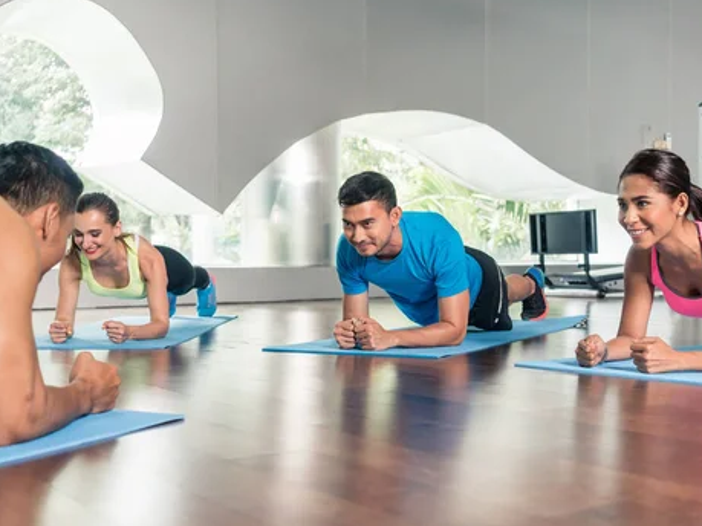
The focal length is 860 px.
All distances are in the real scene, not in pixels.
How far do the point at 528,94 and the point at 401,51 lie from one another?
157 cm

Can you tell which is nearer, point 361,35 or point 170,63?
point 170,63

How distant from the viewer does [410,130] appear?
817 cm

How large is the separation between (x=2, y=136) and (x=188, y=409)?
4722 millimetres

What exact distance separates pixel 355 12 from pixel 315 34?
1.51ft

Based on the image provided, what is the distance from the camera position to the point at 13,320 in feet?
4.36

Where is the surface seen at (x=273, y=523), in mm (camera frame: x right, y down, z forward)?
(-97, 325, 1069)

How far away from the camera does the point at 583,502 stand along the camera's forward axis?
1.16 meters

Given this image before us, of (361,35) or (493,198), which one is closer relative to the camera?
(361,35)

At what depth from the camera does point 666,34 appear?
9449mm

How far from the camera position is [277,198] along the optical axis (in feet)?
22.3

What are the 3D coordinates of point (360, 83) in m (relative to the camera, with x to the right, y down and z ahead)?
(0.07, -1.48, 7.10)

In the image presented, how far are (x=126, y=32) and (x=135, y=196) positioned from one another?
4.05 feet

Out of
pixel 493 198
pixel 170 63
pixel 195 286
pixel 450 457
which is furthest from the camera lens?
pixel 493 198

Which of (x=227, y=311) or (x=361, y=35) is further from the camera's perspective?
(x=361, y=35)

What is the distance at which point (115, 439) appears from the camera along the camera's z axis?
62.1 inches

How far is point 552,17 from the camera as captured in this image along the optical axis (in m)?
8.50

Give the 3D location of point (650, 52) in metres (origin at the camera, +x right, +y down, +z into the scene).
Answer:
(3.21, -2.25, 9.29)

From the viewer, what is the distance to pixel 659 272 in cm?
253

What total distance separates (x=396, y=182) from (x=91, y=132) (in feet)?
10.4

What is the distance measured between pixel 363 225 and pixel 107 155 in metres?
3.90

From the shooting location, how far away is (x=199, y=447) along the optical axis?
1.53 m

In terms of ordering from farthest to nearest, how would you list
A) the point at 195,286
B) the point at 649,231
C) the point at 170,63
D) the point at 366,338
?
the point at 170,63 → the point at 195,286 → the point at 366,338 → the point at 649,231
